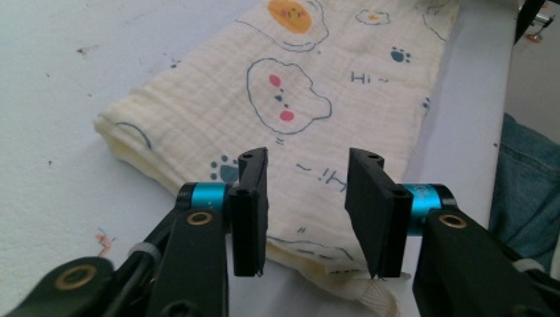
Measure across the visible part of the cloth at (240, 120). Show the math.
Physical size ≈ 16.1 cm
Endpoints: (124, 97), (410, 155)
Size in the image = √((410 − 124)² + (155 − 97)²) = 292 px
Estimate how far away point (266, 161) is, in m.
0.10
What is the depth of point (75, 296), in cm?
4.9
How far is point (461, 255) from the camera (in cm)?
5.8
